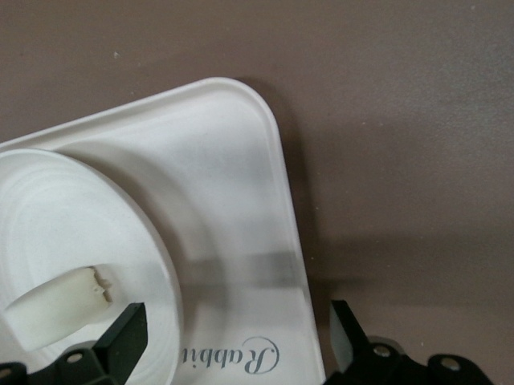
The approach depth from the fingertips to the plate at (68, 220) is about 6.9 cm.
Relative to the jaws and in their own frame, the tray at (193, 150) is 2.7 cm left, 8.3 cm up and 3.1 cm forward.
With respect to the gripper tips, the lateral displacement of the plate is 12.9 cm left.
Judging by the wrist camera, the tool tip reaches alignment with the plate by moving up.
